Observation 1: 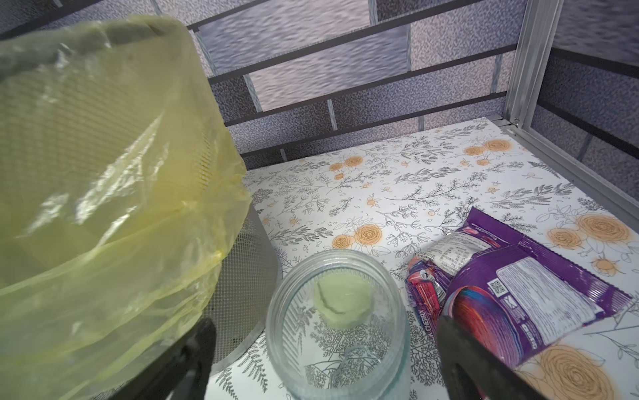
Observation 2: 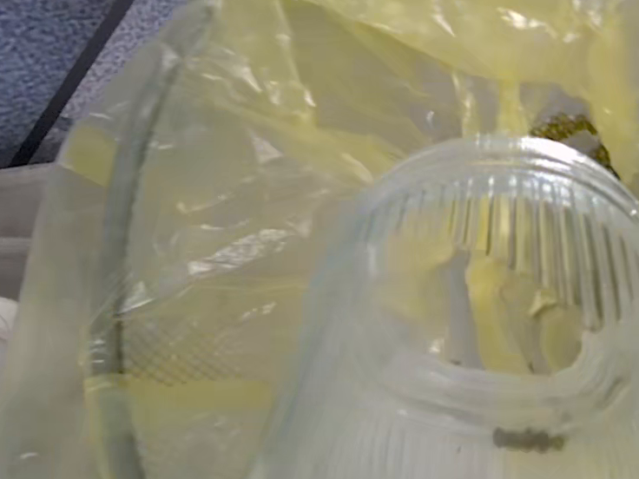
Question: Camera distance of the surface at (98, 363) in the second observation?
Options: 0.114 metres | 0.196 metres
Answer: 0.196 metres

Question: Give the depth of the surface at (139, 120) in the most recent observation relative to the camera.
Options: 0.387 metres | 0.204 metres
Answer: 0.204 metres

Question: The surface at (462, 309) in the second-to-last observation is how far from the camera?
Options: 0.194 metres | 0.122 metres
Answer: 0.194 metres

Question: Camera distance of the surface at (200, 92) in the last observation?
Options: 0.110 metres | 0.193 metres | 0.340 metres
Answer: 0.193 metres

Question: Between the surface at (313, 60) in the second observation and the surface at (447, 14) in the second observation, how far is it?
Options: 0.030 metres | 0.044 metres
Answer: 0.044 metres

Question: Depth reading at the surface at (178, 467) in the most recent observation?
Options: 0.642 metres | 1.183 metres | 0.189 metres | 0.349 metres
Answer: 0.189 metres

